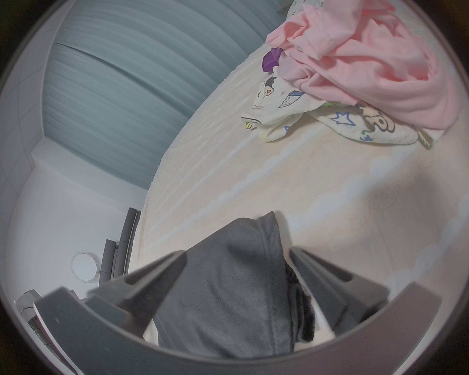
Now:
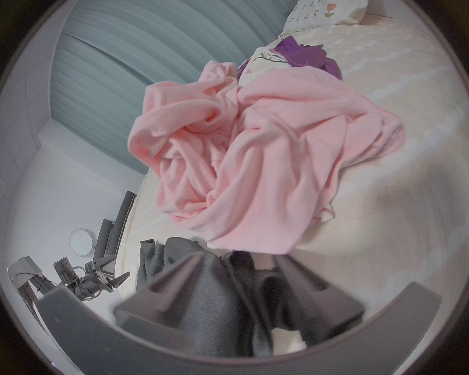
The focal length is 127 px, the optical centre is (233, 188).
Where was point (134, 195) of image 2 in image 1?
[137, 211]
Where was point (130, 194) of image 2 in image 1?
[133, 211]
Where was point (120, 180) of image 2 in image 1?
[121, 197]
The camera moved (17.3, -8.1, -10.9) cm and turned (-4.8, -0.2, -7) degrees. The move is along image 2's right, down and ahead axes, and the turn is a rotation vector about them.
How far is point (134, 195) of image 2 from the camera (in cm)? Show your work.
Match in image 1: (137, 211)
Lens distortion: too large to triangulate
Depth by eye ≈ 204.8 cm
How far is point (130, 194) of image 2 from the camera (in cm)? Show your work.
Match in image 1: (133, 211)
Lens distortion: too large to triangulate
Depth by eye ≈ 200.2 cm
